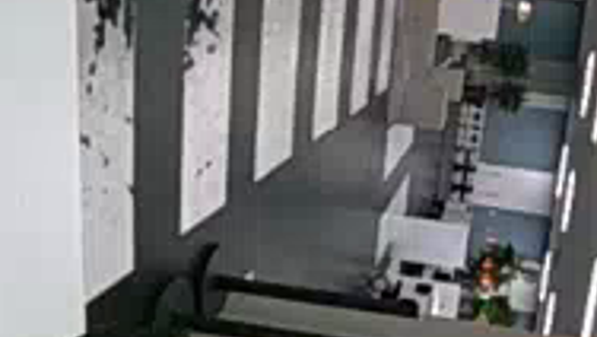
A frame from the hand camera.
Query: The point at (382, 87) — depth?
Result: Around 627cm
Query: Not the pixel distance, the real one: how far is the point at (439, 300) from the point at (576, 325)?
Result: Around 312cm
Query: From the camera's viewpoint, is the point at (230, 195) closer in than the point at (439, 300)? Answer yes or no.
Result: Yes
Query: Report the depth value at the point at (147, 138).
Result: Around 238cm
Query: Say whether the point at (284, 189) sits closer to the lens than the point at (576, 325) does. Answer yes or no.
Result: Yes
